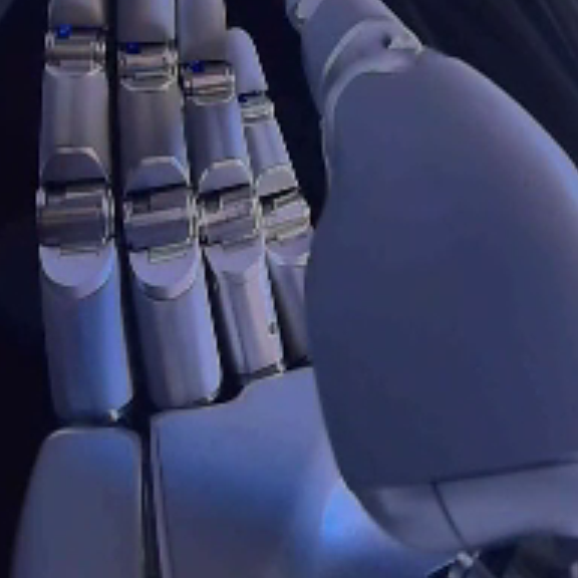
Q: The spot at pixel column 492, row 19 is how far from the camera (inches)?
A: 35.0 in
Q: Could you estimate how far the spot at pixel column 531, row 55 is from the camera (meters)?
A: 0.951 m
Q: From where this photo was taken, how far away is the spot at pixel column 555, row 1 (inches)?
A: 44.2 in
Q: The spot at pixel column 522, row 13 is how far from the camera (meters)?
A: 0.974 m
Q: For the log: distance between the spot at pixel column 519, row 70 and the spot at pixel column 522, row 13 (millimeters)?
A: 232 mm
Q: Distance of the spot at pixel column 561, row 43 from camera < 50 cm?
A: Nope
